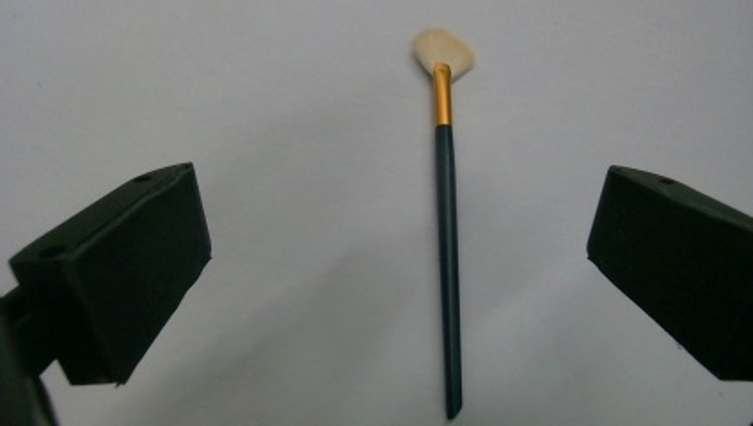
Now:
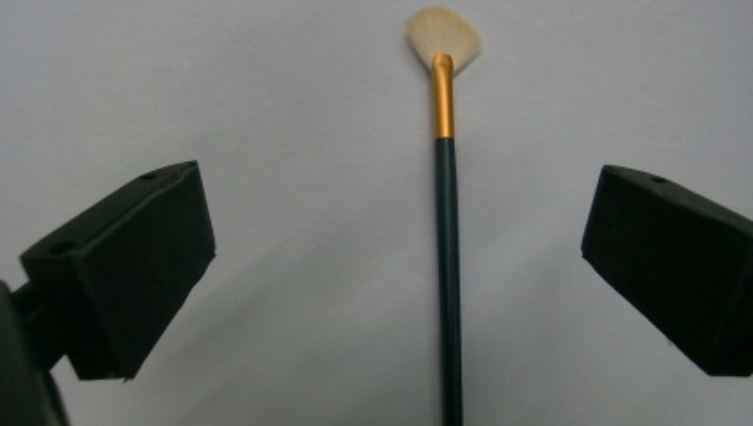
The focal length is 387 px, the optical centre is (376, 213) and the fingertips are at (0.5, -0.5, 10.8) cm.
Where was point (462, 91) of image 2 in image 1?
[460, 94]
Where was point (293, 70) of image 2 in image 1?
[314, 75]
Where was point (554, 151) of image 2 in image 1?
[549, 146]
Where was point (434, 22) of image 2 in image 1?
[435, 39]
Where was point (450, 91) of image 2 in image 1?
[448, 92]
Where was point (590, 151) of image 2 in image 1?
[585, 149]
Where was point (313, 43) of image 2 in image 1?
[332, 55]
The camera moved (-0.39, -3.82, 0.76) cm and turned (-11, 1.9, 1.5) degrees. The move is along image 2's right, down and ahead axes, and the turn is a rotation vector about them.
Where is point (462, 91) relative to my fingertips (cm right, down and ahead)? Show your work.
Same point in image 1: (460, 94)
Lens distortion: small
With the camera's turn undone = (460, 94) rotated by (11, -1.9, -1.5) degrees = (449, 5)
Disparity in y = 5 - 91 = -86 px
Pixels from centre = 5 - 213 = -208 px
Depth = (focal length · move down - pixels from centre · move ahead) / disparity = (387 · (-3.82) - (-208) · 0.76) / (-86) = (-1478.34 - (-158.08)) / (-86) = -1320.26 / (-86) = 15.4 cm
Right of the camera = (x - centre x) · depth / focal length = (462 - 376) · 15.4 / 387 = 3.4 cm
Down from the camera = (y - centre y) · depth / focal length = (91 - 213) · 15.4 / 387 = -4.9 cm
From the fingertips = (right, down, depth) - fingertips = (3.4, -4.9, 15.4) - (0.5, -0.5, 10.8) = (2.9, -4.4, 4.6) cm
If I closed now, would that point be between the fingertips? no
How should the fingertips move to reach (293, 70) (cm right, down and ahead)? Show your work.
Same point in image 1: (314, 75)
Lens distortion: small
With the camera's turn undone = (314, 75) rotated by (11, -1.9, -1.5) degrees = (289, -15)
Disparity in y = -15 - 70 = -85 px
Pixels from centre = -15 - 213 = -228 px
Depth = (focal length · move down - pixels from centre · move ahead) / disparity = (387 · (-3.82) - (-228) · 0.76) / (-85) = (-1478.34 - (-173.28)) / (-85) = -1305.06 / (-85) = 15.4 cm
Right of the camera = (x - centre x) · depth / focal length = (293 - 376) · 15.4 / 387 = -3.3 cm
Down from the camera = (y - centre y) · depth / focal length = (70 - 213) · 15.4 / 387 = -5.7 cm
From the fingertips = (right, down, depth) - fingertips = (-3.3, -5.7, 15.4) - (0.5, -0.5, 10.8) = (-3.8, -5.2, 4.6) cm
If I closed now, would that point be between the fingertips? no
